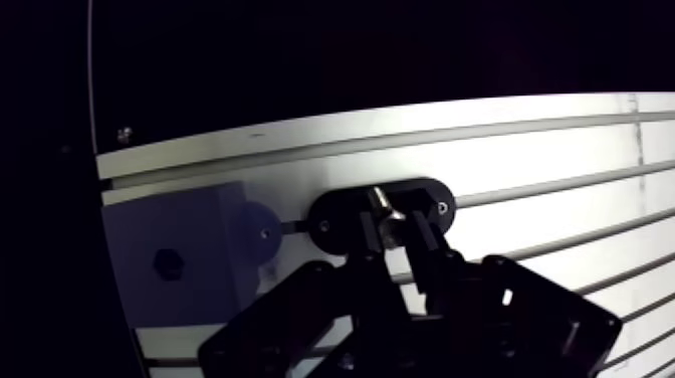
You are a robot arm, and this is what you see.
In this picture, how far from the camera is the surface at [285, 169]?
about 265 millimetres

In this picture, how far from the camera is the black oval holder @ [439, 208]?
about 258 millimetres

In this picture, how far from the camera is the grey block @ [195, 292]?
about 200 millimetres

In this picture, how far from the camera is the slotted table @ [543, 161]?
about 269 millimetres

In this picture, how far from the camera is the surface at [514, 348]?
about 80 millimetres

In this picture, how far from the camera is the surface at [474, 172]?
about 268 millimetres

